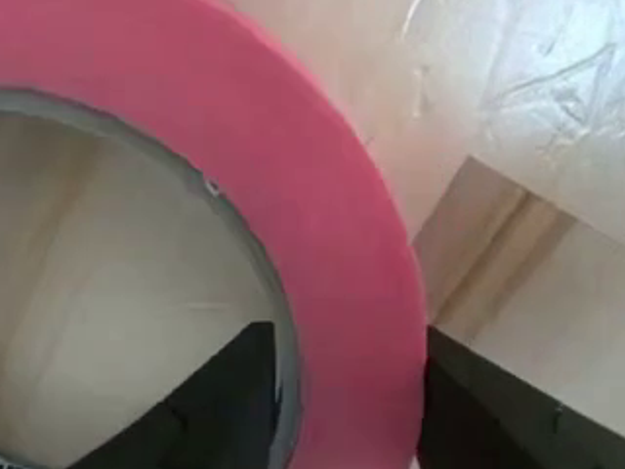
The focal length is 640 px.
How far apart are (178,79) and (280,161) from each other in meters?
0.015

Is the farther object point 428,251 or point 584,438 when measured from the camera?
point 428,251

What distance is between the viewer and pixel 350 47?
0.096 metres

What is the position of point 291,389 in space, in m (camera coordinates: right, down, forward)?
(-0.003, 0.021, 0.086)

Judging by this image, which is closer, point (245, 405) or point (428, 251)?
point (245, 405)

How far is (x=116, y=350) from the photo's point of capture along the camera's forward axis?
4.39 inches

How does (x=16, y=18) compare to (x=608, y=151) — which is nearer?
(x=16, y=18)

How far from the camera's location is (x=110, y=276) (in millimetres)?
106

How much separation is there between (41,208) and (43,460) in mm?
51

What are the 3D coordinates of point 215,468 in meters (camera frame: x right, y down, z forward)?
(-0.009, 0.022, 0.060)

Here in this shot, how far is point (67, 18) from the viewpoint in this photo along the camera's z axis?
71 millimetres

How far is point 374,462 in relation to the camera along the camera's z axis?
0.090 m

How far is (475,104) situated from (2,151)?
0.074 m

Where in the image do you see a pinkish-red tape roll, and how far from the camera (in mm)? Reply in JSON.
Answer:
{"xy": [47, 22], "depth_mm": 71}

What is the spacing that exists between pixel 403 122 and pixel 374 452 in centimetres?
4.9

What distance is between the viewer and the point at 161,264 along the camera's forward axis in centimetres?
10.2

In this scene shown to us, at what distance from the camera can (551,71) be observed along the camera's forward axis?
96mm

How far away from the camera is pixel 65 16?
71mm
